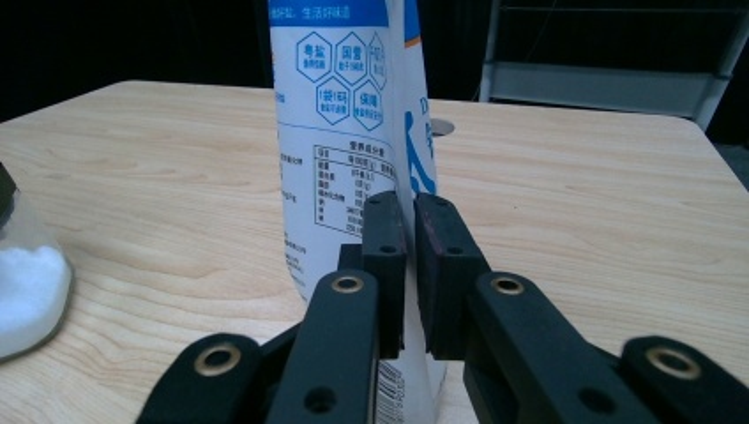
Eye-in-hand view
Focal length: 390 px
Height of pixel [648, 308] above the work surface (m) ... 0.000
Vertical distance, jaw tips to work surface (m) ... 0.093
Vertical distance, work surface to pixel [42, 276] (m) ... 0.023
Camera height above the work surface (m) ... 0.164
